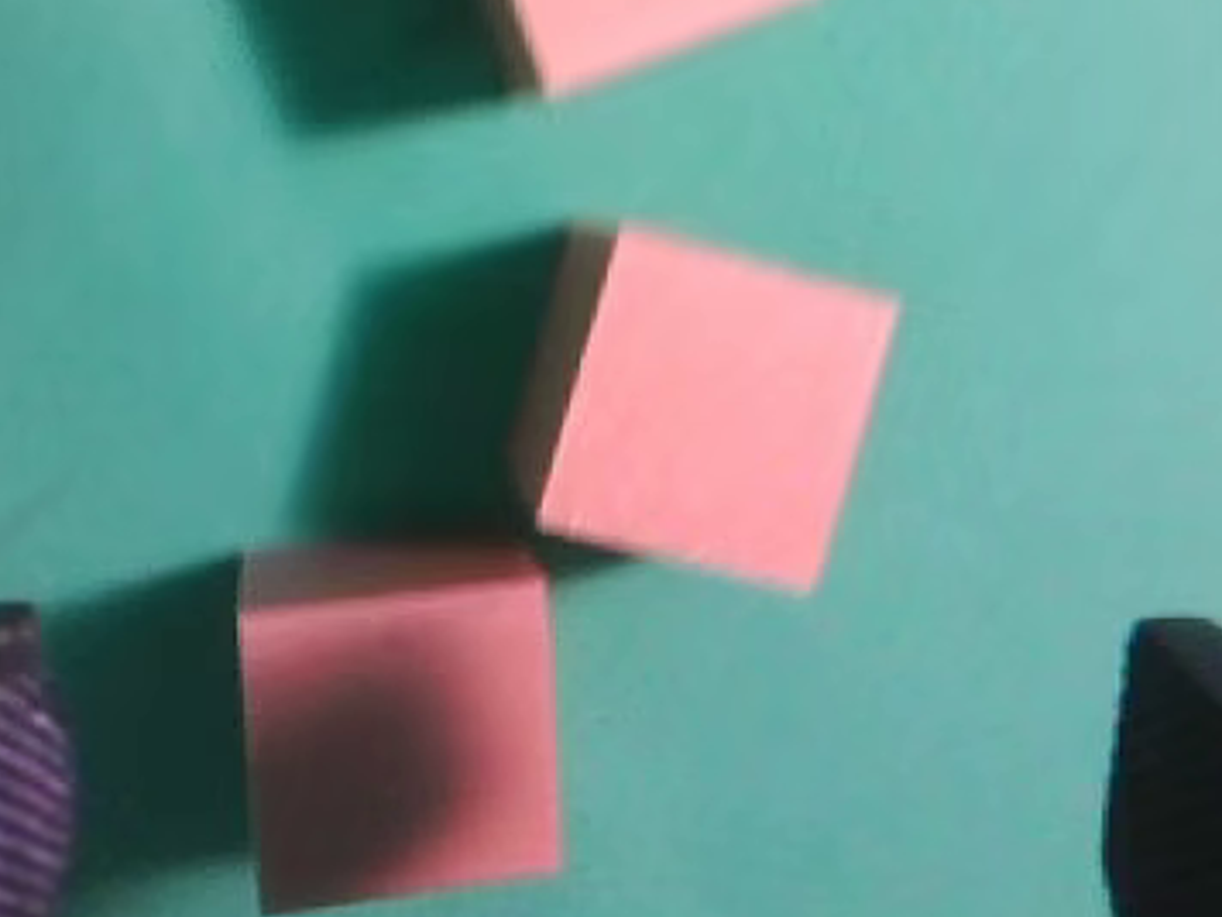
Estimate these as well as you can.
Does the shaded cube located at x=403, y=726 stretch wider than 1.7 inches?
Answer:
No.
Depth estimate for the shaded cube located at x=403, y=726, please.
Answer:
Somewhere near 0.176 metres.
